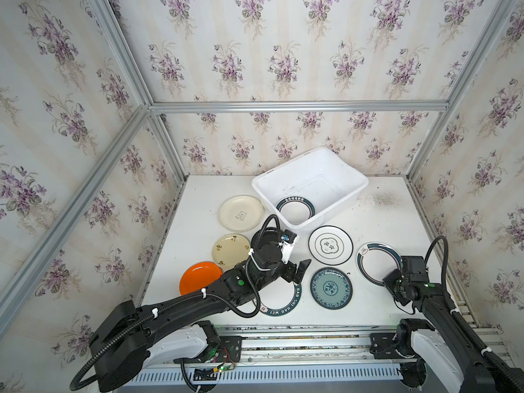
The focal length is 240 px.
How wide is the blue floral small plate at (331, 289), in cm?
14.2
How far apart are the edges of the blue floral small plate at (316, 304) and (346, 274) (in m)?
0.15
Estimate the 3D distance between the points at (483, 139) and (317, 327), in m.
0.87
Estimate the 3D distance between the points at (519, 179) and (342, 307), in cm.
67.0
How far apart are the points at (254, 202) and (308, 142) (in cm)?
38.5
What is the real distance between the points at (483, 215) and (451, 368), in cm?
57.2
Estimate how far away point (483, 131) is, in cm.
85.5
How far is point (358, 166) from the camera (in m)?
1.26
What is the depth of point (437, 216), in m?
1.10
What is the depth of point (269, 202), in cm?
94.5
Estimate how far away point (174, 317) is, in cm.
45.4
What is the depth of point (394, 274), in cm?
79.4
